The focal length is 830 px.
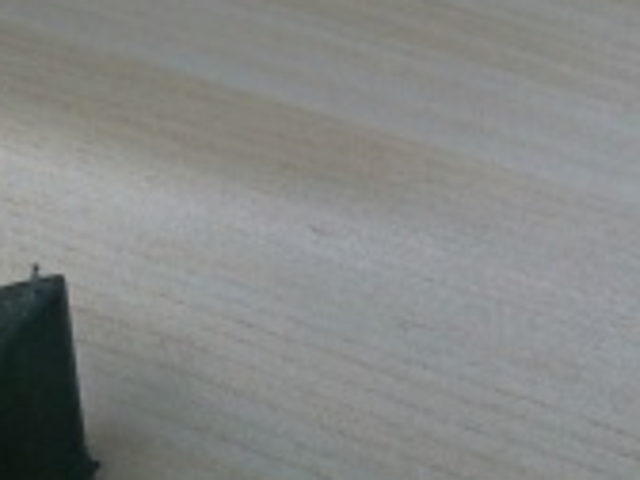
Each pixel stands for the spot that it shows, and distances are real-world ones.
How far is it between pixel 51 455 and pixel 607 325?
67 millimetres

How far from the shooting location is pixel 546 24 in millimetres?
128

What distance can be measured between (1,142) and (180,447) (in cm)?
5.4

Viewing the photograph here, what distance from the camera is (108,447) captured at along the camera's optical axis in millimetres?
102

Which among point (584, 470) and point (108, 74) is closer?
point (584, 470)

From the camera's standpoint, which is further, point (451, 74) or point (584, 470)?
point (451, 74)

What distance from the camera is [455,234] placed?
11.1 cm

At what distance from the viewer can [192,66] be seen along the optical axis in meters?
0.128

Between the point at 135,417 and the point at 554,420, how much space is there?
2.01 inches

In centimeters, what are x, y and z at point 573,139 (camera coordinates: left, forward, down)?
(-3.7, 11.7, -1.5)

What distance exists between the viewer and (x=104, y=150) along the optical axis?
0.122 metres

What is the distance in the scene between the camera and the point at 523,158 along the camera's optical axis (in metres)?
0.117

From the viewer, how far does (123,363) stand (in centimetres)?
10.6

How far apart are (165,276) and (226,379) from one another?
17 mm

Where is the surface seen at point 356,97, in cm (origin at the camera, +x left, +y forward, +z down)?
(-0.6, 12.4, -2.1)

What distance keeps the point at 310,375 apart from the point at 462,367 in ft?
0.063

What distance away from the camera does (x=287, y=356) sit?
10.5 cm

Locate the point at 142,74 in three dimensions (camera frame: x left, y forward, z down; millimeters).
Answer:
(26, 128, -25)

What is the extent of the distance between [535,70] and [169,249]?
60 millimetres

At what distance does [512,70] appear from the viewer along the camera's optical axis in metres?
0.124

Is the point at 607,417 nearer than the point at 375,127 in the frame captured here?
Yes
